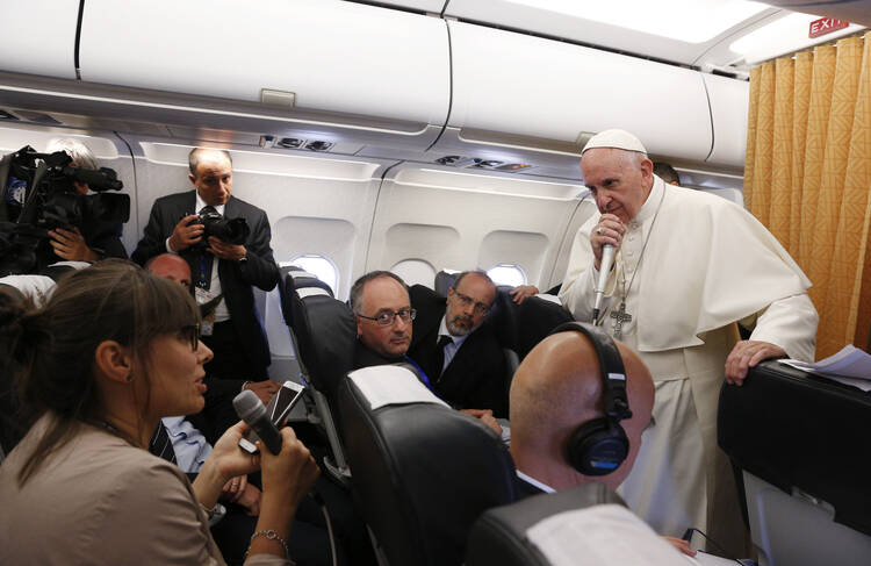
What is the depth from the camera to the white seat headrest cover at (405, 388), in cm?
90.1
